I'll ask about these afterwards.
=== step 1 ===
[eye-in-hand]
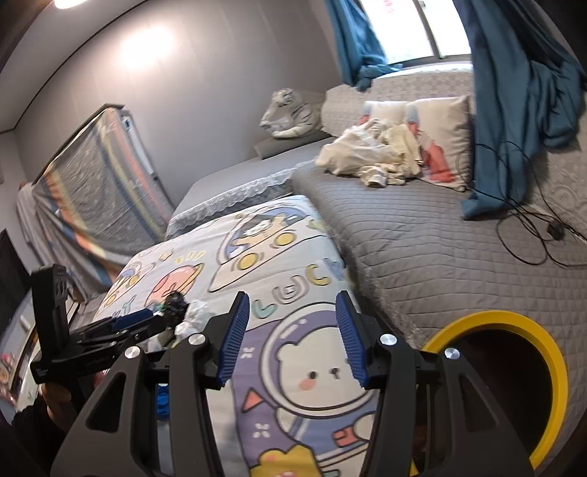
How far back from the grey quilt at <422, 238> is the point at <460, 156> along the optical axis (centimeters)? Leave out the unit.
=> 10.1
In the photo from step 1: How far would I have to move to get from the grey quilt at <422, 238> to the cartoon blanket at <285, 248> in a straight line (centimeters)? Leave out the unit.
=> 35.9
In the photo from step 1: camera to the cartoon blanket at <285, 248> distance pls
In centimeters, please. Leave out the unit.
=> 45.0
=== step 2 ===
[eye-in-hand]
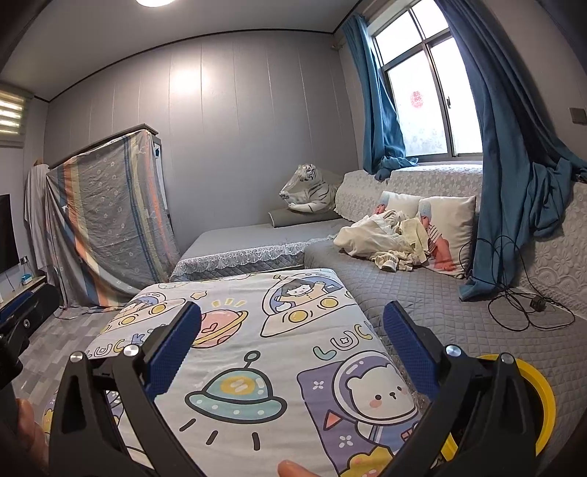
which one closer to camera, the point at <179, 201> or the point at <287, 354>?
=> point at <287, 354>
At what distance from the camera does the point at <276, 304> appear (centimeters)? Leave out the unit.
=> 57.2
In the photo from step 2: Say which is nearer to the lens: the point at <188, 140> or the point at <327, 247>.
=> point at <327, 247>
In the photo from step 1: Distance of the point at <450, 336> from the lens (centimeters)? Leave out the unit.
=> 21.2
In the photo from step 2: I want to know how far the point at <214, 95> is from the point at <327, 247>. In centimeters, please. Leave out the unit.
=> 211.3
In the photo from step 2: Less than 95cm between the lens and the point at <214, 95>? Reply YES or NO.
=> NO
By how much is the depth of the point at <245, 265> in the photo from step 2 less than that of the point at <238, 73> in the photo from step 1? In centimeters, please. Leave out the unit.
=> 28.1
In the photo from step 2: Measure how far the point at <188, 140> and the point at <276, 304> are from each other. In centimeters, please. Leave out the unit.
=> 227.8
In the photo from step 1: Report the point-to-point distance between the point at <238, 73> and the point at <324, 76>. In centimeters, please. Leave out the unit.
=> 92.5
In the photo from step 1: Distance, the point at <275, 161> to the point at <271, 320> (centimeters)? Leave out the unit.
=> 165.8
